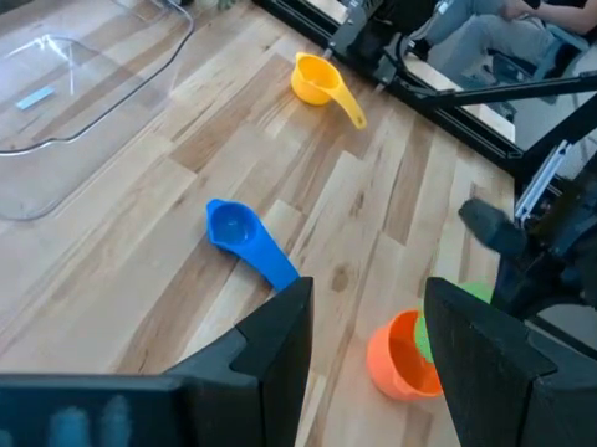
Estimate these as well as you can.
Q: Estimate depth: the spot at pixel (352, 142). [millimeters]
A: 598 mm.
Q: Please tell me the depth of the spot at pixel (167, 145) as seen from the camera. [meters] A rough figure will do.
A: 0.47 m.
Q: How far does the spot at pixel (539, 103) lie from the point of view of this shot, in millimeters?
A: 802 mm.
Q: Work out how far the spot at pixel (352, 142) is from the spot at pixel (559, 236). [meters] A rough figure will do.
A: 0.35 m.
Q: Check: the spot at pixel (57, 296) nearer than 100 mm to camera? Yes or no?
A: No.
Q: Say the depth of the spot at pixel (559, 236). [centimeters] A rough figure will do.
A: 30 cm.
